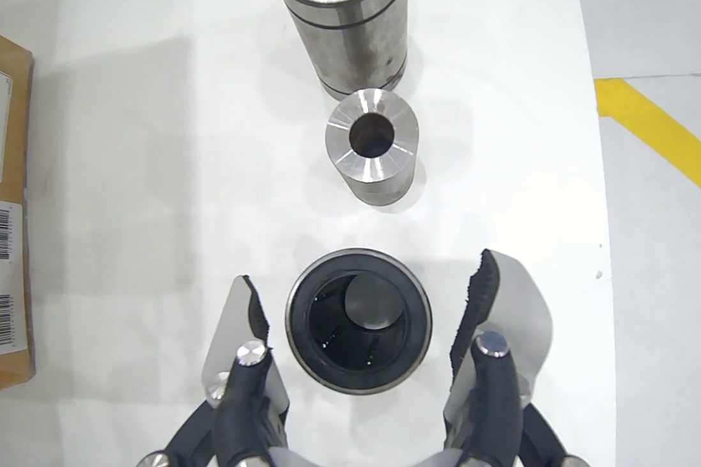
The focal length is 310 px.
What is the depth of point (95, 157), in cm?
18.9
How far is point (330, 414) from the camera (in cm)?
17.6
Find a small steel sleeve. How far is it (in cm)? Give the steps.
Location: (372, 146)
Edges: (326, 147), (417, 147)
Size in the image = 417 - 326 = 91 px
Physical size ≈ 3.6 cm
Depth = focal length * physical size / size in the image = 310 * 3.6 / 91 = 12.3 cm
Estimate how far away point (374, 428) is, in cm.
17.3
